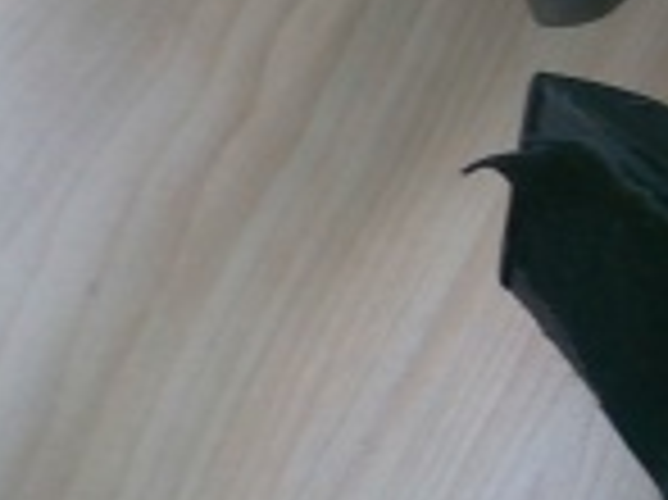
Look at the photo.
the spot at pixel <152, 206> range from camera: 10.1 in.
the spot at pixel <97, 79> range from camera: 10.6 in.
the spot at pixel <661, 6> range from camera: 13.1 in.
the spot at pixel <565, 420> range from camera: 10.2 in.
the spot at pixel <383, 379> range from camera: 9.9 in.
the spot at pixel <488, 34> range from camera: 12.3 in.
